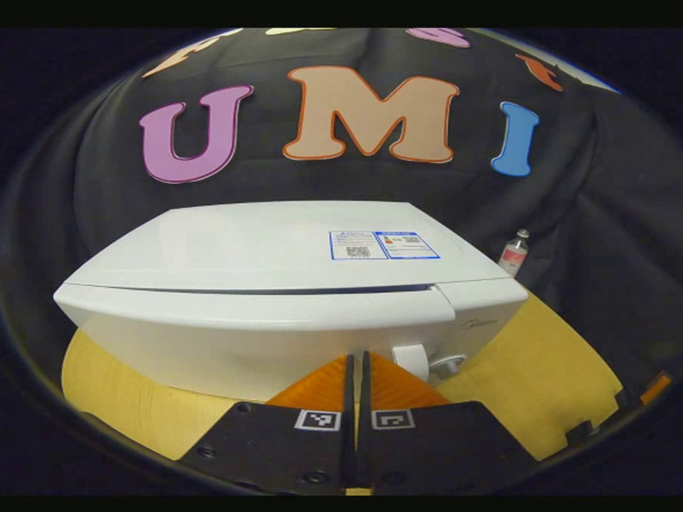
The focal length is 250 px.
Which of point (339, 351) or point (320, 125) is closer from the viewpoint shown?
point (339, 351)

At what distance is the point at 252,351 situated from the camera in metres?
0.128

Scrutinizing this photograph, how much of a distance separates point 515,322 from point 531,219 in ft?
1.045

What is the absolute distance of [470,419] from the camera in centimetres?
5.8

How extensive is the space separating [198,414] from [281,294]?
0.886ft

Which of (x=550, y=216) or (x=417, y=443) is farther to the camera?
(x=550, y=216)

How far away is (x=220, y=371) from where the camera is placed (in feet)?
0.480

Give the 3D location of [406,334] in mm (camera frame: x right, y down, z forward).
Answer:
(36, 50, 127)

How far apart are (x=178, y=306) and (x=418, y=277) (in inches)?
5.90

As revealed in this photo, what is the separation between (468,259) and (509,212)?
46.7 cm

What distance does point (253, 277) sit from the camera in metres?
0.145

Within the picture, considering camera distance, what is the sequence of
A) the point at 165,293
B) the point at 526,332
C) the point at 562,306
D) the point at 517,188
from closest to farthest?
1. the point at 165,293
2. the point at 526,332
3. the point at 517,188
4. the point at 562,306

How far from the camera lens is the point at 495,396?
245mm

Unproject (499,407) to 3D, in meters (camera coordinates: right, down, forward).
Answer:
(0.219, 0.240, 0.224)

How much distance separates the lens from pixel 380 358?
0.127 meters

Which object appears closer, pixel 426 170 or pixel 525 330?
pixel 525 330

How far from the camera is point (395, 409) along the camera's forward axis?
77 millimetres

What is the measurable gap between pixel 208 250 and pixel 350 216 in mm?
150

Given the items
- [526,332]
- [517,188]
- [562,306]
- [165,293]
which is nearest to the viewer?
[165,293]

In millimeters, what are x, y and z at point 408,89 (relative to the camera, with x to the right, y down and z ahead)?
(129, -392, 376)

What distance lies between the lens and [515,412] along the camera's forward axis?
208 mm

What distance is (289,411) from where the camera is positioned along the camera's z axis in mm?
70

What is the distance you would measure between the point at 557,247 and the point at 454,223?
370 mm
